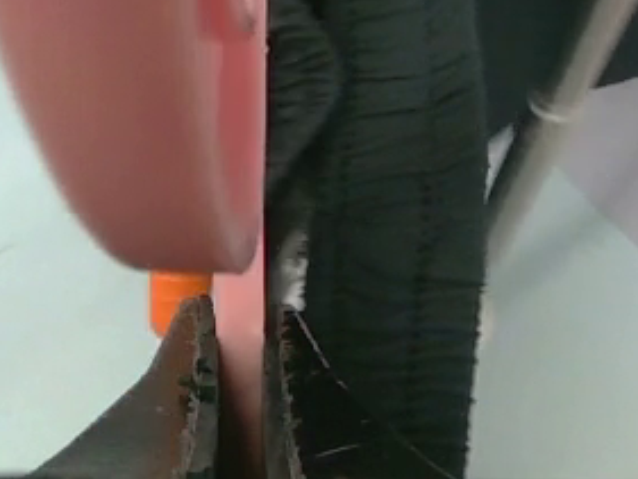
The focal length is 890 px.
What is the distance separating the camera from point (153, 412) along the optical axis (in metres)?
0.096

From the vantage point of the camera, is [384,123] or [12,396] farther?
[12,396]

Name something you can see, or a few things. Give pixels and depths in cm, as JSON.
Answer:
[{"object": "gathered waistband", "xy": [391, 10], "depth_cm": 15.4}]

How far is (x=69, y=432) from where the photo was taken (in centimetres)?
56.6

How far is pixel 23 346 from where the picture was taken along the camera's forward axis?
0.594m

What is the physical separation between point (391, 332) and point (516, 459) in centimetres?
46.6

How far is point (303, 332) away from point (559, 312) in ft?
1.788

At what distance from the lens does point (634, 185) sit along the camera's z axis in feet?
2.126

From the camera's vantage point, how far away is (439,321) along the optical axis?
0.154 m

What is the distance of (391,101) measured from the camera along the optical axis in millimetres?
153

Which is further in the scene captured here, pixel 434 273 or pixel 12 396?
pixel 12 396

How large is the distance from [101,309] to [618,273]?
0.374 m

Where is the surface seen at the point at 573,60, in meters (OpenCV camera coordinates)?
(0.103, -0.073, 0.369)

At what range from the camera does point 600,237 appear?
0.680m

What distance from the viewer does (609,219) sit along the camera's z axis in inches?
27.06

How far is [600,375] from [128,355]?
0.322 meters

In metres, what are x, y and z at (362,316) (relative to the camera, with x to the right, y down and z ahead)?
(0.007, 0.013, 0.153)
